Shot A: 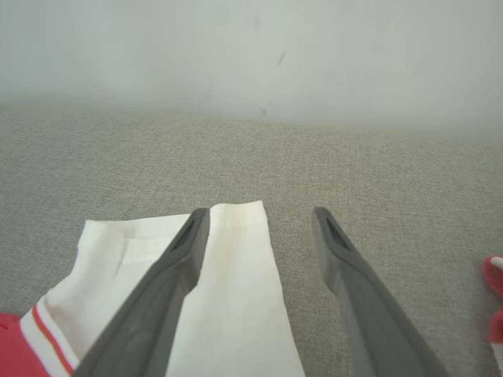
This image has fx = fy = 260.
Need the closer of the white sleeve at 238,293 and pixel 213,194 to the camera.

The white sleeve at 238,293, by the look of it.

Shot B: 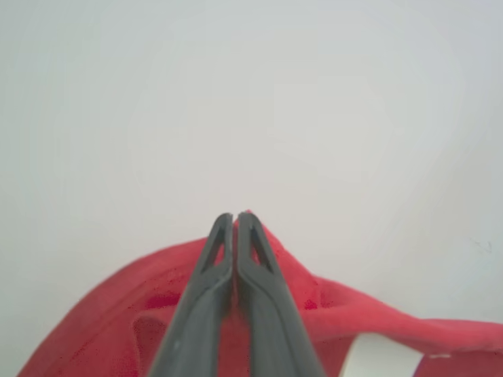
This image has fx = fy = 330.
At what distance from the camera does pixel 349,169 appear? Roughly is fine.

Somewhere near 43 cm.

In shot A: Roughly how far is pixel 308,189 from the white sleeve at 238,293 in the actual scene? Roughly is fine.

approx 9 cm

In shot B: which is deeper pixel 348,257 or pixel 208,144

That would be pixel 348,257.

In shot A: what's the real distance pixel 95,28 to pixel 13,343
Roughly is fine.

The distance is about 38 cm.

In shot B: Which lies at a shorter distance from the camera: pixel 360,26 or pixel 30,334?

It's pixel 30,334.

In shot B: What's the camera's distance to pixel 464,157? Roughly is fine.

Depth: 50 cm.

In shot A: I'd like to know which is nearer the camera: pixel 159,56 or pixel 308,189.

It looks like pixel 308,189 is nearer.

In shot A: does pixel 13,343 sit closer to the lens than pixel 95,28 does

yes

